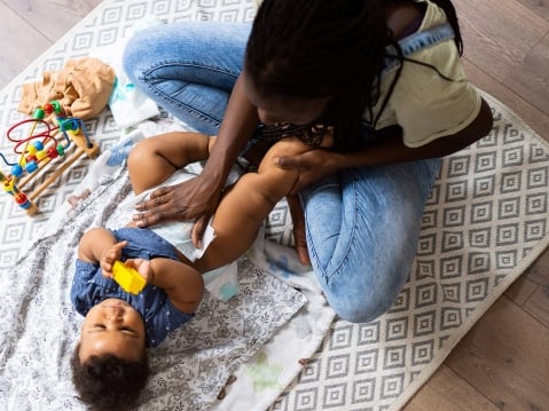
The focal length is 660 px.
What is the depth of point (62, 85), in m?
1.51
